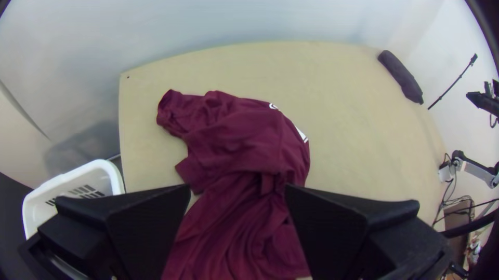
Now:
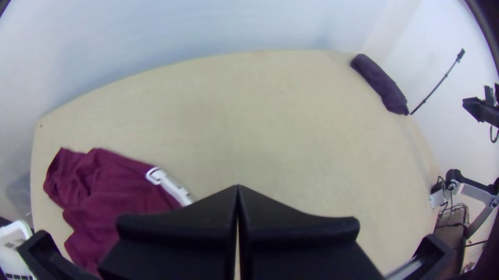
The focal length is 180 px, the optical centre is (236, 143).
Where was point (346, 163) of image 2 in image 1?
[376, 123]
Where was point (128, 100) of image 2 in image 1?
[228, 63]
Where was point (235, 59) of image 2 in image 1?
[298, 45]
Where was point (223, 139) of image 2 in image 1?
[303, 95]
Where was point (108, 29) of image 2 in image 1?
[210, 8]
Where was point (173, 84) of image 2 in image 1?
[261, 57]
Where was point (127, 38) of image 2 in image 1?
[223, 18]
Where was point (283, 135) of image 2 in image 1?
[337, 98]
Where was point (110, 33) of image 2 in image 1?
[211, 11]
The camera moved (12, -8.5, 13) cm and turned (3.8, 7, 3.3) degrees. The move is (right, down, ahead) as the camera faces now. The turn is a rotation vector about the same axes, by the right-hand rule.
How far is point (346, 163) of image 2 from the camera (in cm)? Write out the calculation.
Match in image 1: (376, 123)
Lens distortion: too large to triangulate
Depth by eye ≈ 29.5 cm
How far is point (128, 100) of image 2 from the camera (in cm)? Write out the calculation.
Match in image 1: (228, 63)
Lens distortion: too large to triangulate
Depth by eye ≈ 28.1 cm
